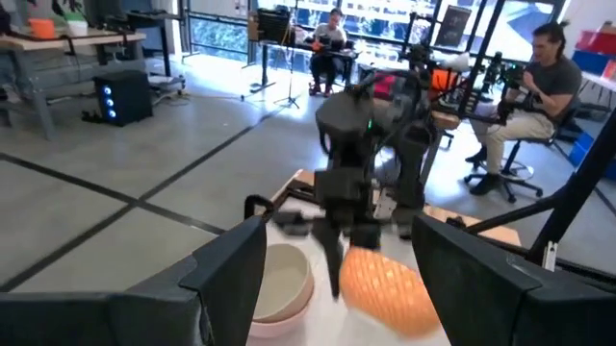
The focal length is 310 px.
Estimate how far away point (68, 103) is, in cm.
325.5
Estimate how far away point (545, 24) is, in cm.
222.2
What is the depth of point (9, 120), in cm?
296.5
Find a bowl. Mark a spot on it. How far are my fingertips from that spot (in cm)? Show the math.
Where the fingertips would meet: at (339, 230), depth ≈ 11.0 cm
Bowl: at (287, 284), depth ≈ 64.1 cm
Ahead = object depth - fingertip depth = 64.1 - 11.0 = 53.1 cm
Right of the fingertips ≈ -5.9 cm
Down from the fingertips ≈ 20.4 cm
Distance = √(ahead² + right² + down²) = √(53.1² + (-5.9)² + 20.4²) = 57.2 cm
